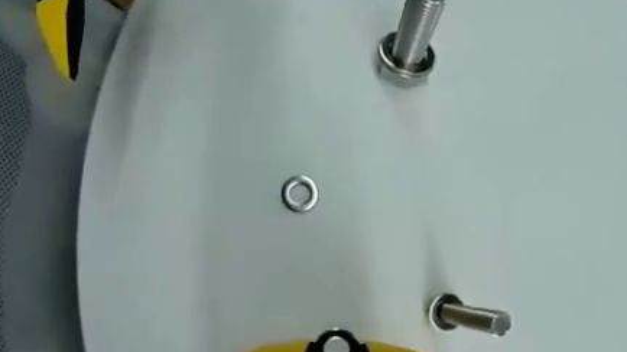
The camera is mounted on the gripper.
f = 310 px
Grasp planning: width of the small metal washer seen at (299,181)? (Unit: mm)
19 mm
